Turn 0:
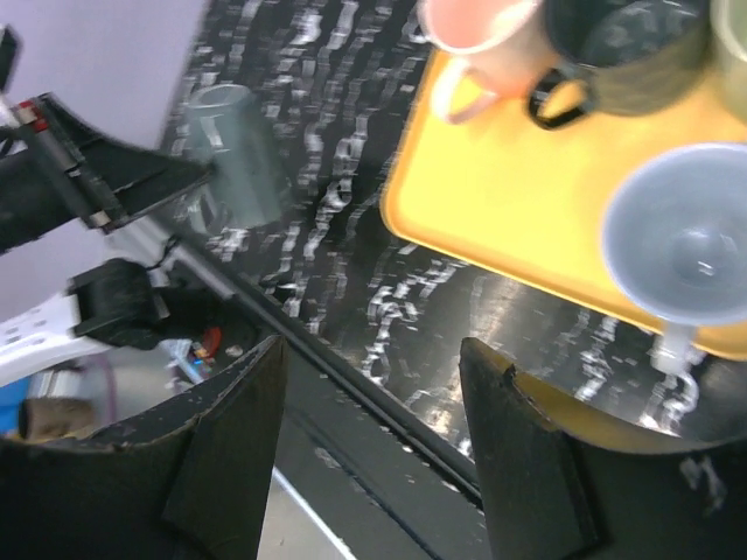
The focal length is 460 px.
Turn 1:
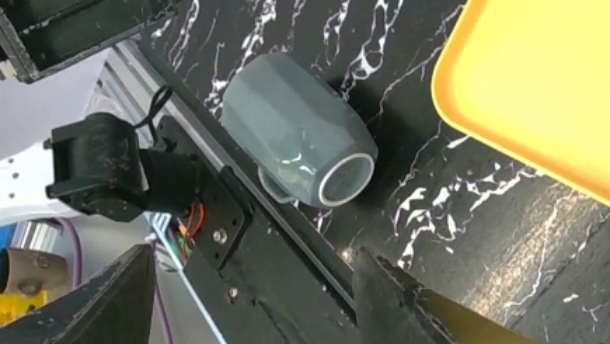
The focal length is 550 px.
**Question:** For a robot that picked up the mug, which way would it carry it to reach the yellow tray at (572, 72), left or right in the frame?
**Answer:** Right

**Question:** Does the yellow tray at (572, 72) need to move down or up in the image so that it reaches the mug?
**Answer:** Down

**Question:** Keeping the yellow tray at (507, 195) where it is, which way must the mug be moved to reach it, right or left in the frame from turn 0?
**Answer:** Left

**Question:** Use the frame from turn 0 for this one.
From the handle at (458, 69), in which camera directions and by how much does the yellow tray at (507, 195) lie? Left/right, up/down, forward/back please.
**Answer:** Right by 2 in, down by 3 in, forward by 2 in

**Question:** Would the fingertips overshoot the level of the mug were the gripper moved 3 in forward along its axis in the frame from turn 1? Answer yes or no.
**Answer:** No

